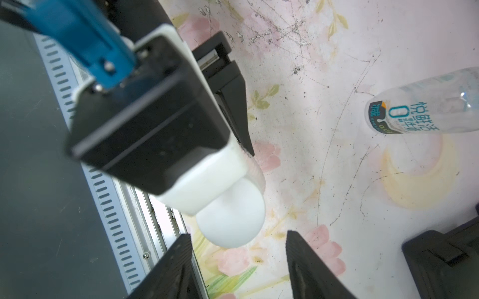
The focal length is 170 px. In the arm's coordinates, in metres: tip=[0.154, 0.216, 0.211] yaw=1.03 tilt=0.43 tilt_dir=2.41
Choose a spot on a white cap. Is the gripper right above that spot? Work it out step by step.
White cap: pixel (233, 215)
Where the gripper would land: (238, 241)
Error right in the image ≈ -0.004 m
Error up in the image ≈ 0.019 m
Image right, in the arm's axes = (cos(yaw), sin(yaw)) = (cos(1.03), sin(1.03)) = (0.515, 0.857)
Image up, in the arm's axes = (-sin(yaw), cos(yaw)) = (-0.857, 0.515)
Move = error right × image right + error up × image up = -0.004 × (0.515, 0.857) + 0.019 × (-0.857, 0.515) = (-0.018, 0.006) m
Target = tip + move = (0.154, 0.216) + (-0.018, 0.006) = (0.136, 0.222) m
Distance to move = √((-0.018)² + 0.006²) = 0.019 m
Lined up (within 0.02 m)? 0.019 < 0.02, so yes
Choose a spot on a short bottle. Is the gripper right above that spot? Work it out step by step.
Short bottle: pixel (419, 109)
Where the gripper would land: (238, 241)
Error right in the image ≈ 0.239 m
Error up in the image ≈ 0.091 m
Image right, in the arm's axes = (cos(yaw), sin(yaw)) = (cos(1.03), sin(1.03)) = (0.515, 0.857)
Image up, in the arm's axes = (-sin(yaw), cos(yaw)) = (-0.857, 0.515)
Move = error right × image right + error up × image up = 0.239 × (0.515, 0.857) + 0.091 × (-0.857, 0.515) = (0.045, 0.252) m
Target = tip + move = (0.154, 0.216) + (0.045, 0.252) = (0.199, 0.468) m
Distance to move = √(0.045² + 0.252²) = 0.256 m
Lined up (within 0.02 m)? 0.256 ≥ 0.02, so no
